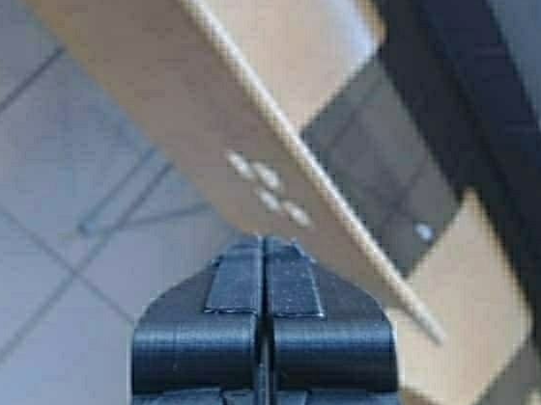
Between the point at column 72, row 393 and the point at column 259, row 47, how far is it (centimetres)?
about 72.1 cm

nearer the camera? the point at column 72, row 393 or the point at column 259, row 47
the point at column 259, row 47

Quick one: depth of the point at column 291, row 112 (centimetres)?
about 85.5 cm

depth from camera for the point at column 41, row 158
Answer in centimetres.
about 106.4 cm

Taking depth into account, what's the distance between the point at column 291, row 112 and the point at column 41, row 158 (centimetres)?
about 45.9 cm

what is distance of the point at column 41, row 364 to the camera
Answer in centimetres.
about 110.3 cm

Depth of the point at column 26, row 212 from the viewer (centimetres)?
about 106.0 cm

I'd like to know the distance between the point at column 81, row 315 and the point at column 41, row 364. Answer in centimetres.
about 10.7 cm

